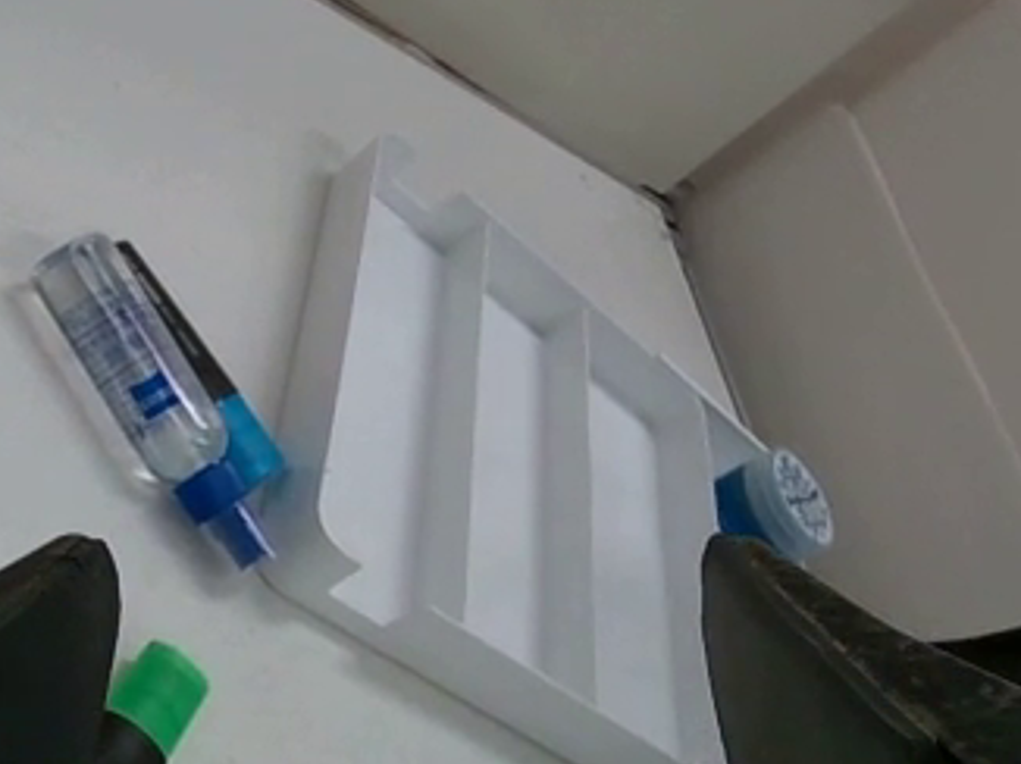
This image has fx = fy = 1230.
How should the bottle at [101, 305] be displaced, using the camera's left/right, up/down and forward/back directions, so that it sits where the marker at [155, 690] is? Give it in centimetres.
Right by 3.0 centimeters; down by 12.3 centimeters; back by 4.8 centimeters.
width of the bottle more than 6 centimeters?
No.
